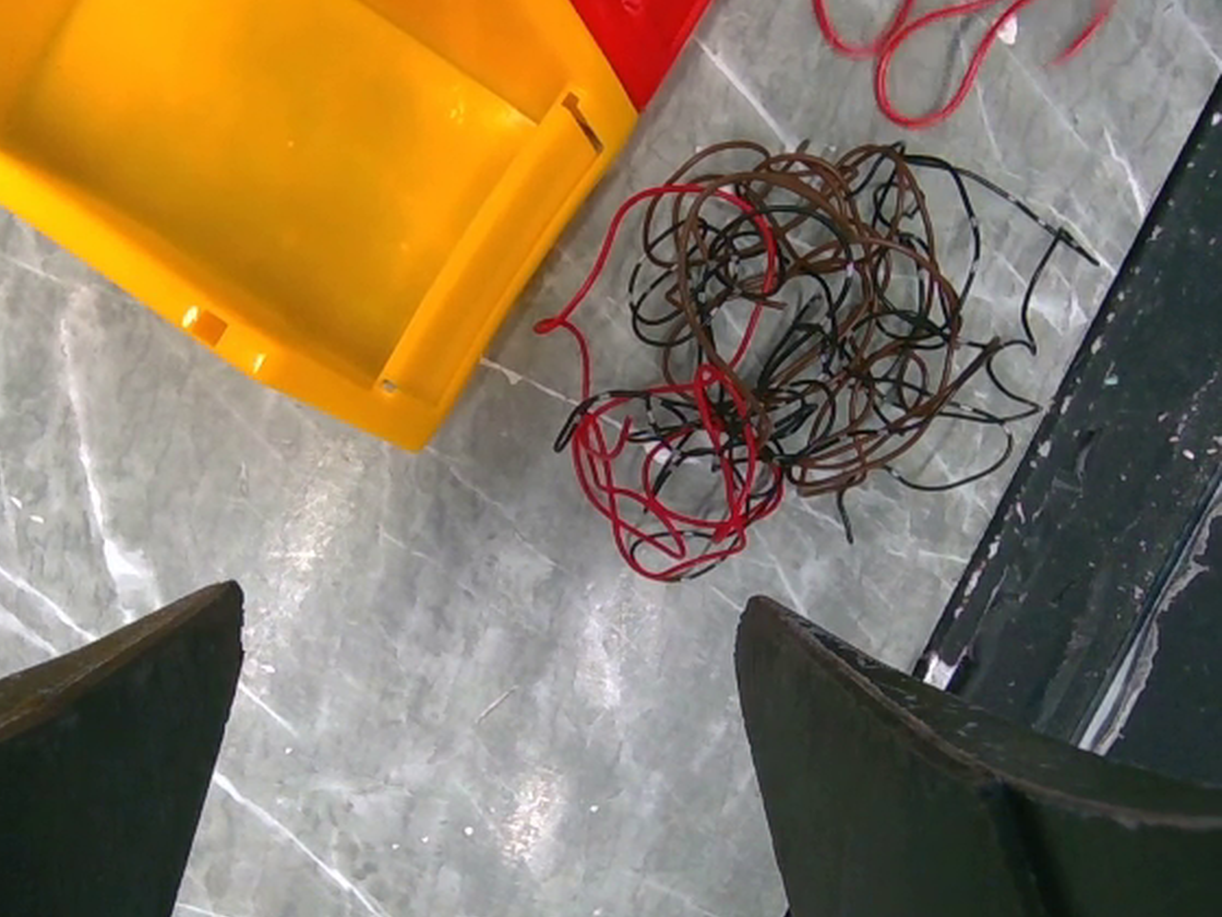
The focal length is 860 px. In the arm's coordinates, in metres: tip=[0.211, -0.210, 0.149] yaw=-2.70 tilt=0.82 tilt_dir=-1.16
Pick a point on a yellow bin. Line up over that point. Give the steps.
Yellow bin: at (328, 173)
Going straight down, the gripper lands at: (493, 534)
Gap right in the picture: about -0.053 m
Gap up in the picture: about 0.117 m
Picture right, in the arm's axes = (cos(yaw), sin(yaw)) = (cos(-2.70), sin(-2.70)) = (-0.904, -0.427)
Picture up, in the arm's axes = (-sin(yaw), cos(yaw)) = (0.427, -0.904)
Move = gap right * picture right + gap up * picture up = -0.053 * (-0.904, -0.427) + 0.117 * (0.427, -0.904) = (0.098, -0.083) m
Goal = tip + move = (0.211, -0.210) + (0.098, -0.083) = (0.309, -0.293) m
Length of the move = sqrt(0.098^2 + (-0.083)^2) = 0.128 m
Lined up already (within 0.02 m)? 0.128 >= 0.02, so no
